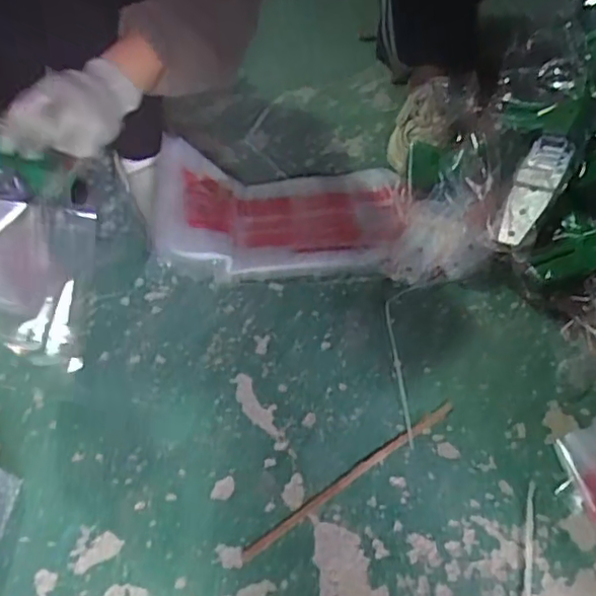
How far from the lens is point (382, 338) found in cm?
75.5

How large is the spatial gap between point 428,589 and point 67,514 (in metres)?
0.35

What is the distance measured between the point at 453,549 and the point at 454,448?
0.11 meters

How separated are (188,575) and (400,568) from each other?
196 millimetres

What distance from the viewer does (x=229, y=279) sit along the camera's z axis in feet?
2.68

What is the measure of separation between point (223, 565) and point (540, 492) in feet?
1.06

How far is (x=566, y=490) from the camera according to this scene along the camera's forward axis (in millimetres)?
613

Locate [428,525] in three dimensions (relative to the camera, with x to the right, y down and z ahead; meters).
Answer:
(0.126, 0.221, 0.590)

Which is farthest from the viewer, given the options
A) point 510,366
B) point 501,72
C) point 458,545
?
point 501,72

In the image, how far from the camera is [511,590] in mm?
550

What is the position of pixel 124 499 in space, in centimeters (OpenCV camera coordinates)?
(-17.3, 20.0, 60.6)

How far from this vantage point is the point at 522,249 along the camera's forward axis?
0.78m

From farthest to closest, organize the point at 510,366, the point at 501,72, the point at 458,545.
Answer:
the point at 501,72
the point at 510,366
the point at 458,545

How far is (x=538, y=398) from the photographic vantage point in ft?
2.28

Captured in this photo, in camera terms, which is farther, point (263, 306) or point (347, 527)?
point (263, 306)

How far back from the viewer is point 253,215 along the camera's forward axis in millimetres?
897

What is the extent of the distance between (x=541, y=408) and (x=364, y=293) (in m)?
0.26

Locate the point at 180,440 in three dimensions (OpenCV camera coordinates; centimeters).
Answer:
(-12.7, 15.4, 66.0)

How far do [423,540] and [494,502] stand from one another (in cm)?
8.6

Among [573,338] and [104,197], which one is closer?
[573,338]

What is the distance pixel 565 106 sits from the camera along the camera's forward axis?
78.9 cm

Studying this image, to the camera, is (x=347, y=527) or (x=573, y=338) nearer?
(x=347, y=527)

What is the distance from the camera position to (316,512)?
599 millimetres
